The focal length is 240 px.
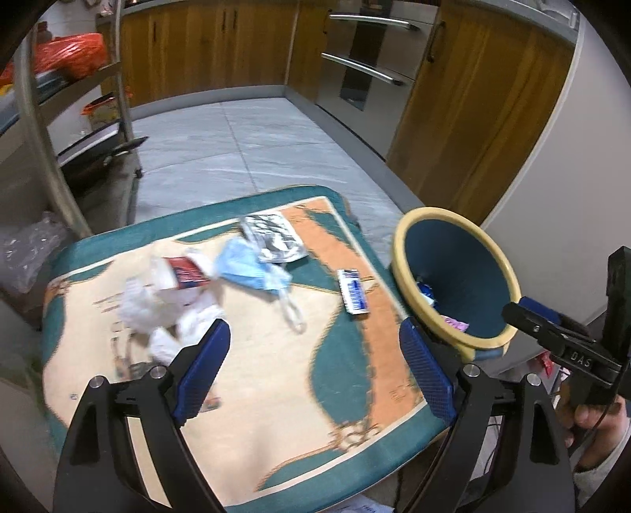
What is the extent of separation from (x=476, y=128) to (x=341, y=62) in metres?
0.614

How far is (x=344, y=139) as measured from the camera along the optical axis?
37.89 inches

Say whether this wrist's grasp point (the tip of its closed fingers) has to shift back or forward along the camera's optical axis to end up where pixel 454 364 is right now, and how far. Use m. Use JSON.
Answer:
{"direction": "back", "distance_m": 0.059}

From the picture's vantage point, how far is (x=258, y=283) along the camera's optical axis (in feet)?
0.859

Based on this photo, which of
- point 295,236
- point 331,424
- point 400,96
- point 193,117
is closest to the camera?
point 331,424

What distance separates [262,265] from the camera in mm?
274

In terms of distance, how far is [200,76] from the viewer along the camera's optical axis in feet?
3.362

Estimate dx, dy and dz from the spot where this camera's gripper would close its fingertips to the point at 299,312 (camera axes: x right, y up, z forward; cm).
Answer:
(-1.4, -2.5, 13.7)

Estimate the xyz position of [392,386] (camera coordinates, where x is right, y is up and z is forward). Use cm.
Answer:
(8.6, -13.6, 22.5)

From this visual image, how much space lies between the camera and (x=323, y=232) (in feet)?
1.119

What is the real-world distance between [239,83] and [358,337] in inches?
62.64

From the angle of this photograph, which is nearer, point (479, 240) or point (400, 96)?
point (479, 240)

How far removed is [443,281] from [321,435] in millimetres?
408

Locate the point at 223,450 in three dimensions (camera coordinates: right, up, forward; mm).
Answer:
(-82, -178, 162)

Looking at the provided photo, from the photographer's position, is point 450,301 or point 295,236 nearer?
point 295,236

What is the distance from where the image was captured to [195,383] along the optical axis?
70mm

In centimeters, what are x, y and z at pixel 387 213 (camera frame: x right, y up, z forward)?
(25.2, 15.3, 77.3)

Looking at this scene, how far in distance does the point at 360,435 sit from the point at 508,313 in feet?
0.585

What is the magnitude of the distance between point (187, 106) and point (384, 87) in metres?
1.196

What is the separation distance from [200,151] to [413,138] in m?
0.793

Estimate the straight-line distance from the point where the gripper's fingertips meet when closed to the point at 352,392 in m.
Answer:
0.140

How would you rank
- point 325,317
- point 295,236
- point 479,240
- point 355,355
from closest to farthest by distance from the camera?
point 355,355 → point 325,317 → point 295,236 → point 479,240

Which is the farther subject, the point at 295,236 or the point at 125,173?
the point at 125,173

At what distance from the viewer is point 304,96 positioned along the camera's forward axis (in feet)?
3.764

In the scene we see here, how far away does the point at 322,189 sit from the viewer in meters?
0.402

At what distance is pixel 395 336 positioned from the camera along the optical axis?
0.261 m

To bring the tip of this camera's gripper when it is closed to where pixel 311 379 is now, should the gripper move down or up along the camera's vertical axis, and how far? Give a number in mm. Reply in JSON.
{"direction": "down", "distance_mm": 86}
